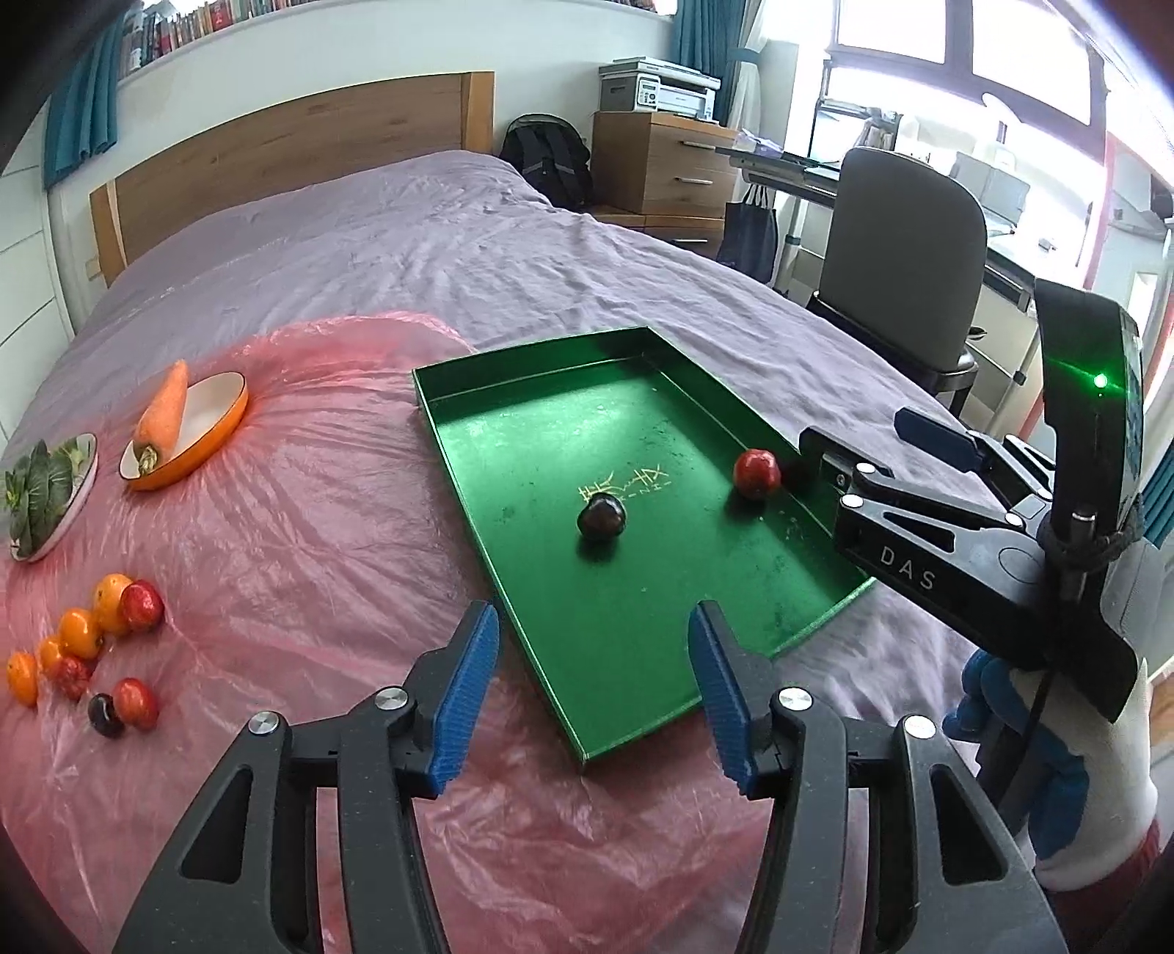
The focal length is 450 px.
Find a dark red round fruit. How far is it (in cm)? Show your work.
Position in the image: (756, 472)
Endpoints: (757, 449), (757, 500)
Apparent size = 500 - 449 = 51 px
Physical size ~ 3.4 cm
Distance = focal length * physical size / apparent size = 450 * 3.4 / 51 = 30.0 cm
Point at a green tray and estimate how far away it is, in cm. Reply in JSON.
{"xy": [544, 425], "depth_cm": 33.5}
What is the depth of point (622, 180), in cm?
141.5
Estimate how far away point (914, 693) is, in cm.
18.9
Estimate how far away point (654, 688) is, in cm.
20.2
